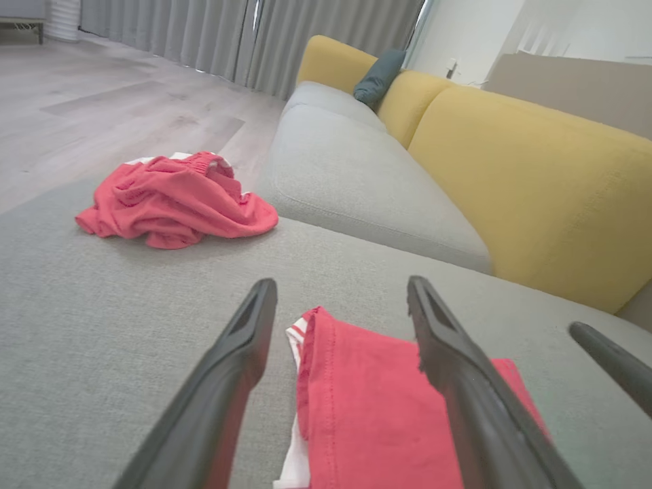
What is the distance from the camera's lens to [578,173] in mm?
654

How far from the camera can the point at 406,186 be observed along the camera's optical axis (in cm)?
85.7

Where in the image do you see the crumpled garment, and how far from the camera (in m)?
(177, 200), 0.320 m

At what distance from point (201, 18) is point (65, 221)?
3679mm

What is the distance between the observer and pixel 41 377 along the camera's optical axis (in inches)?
7.88

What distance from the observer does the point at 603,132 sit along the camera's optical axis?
66.9 centimetres

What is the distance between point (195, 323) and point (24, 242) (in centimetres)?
17.9

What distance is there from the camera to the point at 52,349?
0.217 meters

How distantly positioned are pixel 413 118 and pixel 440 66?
3.307ft

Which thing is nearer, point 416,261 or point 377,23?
point 416,261

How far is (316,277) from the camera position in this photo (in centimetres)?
36.5

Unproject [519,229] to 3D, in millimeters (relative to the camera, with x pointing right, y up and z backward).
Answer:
(456, 35, -759)

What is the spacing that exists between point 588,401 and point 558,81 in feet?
4.379

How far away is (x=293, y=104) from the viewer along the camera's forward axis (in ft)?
5.389

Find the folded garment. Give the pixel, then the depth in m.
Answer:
(373, 407), 0.212 m

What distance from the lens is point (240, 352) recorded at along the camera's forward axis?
7.7cm

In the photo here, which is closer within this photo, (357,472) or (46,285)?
(357,472)

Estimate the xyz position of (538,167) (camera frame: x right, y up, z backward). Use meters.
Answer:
(0.500, 0.182, -0.759)

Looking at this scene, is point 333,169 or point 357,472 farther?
point 333,169
